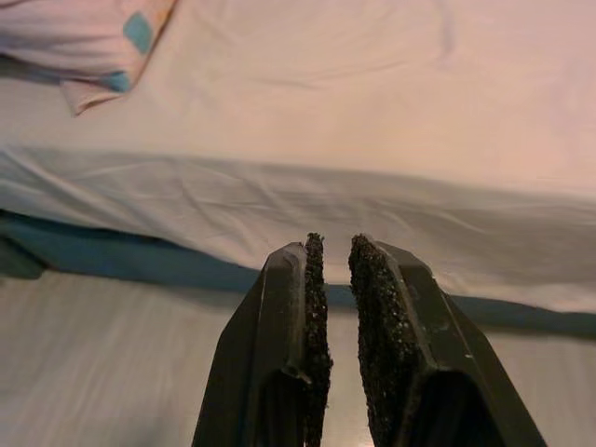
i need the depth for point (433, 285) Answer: 7.5 cm
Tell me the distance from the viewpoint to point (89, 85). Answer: 51.9 cm
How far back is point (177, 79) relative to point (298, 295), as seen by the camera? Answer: 45.9 cm
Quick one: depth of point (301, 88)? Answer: 51.8 cm
